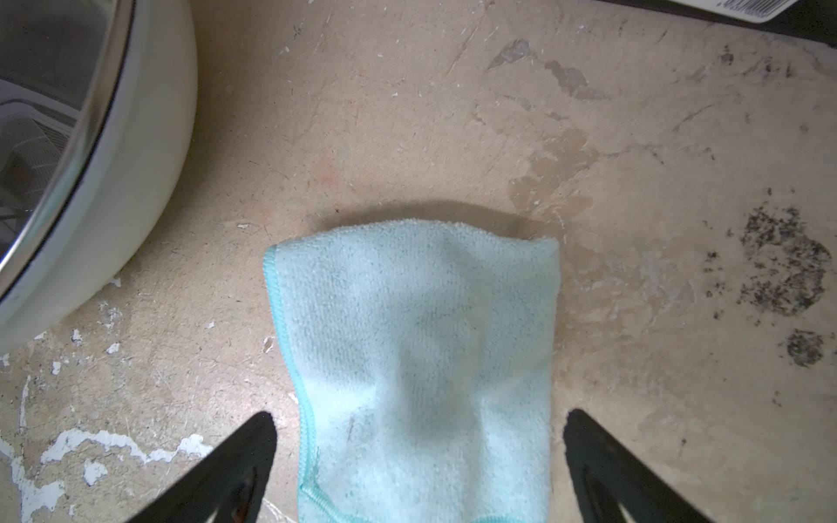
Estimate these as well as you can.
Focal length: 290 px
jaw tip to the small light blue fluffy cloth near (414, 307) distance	5.7 centimetres
